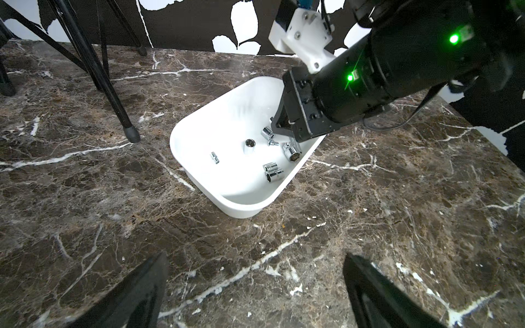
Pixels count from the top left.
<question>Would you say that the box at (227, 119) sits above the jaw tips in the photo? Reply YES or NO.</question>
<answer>YES.</answer>
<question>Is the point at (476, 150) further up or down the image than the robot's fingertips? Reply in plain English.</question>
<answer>The point at (476, 150) is further up in the image.</answer>
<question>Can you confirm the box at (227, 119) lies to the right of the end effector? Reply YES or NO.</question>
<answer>NO.</answer>
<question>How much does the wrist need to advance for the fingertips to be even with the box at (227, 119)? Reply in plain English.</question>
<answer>Measured along the approach axis, the fingertips are short of the box at (227, 119) by 10.3 inches.</answer>
